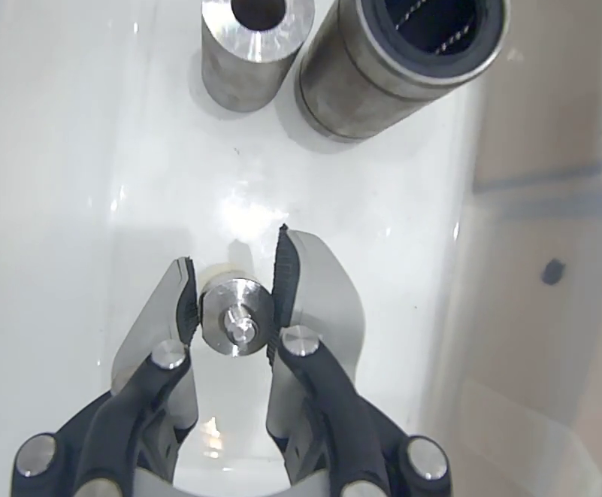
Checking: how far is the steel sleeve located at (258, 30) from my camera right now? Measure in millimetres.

130 millimetres from the camera.

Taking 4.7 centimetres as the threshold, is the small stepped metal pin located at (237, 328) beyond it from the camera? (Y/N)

Y.

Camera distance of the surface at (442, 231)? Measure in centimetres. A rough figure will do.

It's about 20 centimetres away.

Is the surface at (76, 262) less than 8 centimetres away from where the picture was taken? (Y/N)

N.

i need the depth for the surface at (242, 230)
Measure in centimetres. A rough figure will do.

17 centimetres from the camera.

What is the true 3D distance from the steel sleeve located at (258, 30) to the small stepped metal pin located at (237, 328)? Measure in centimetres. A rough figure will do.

Around 11 centimetres, point to point.

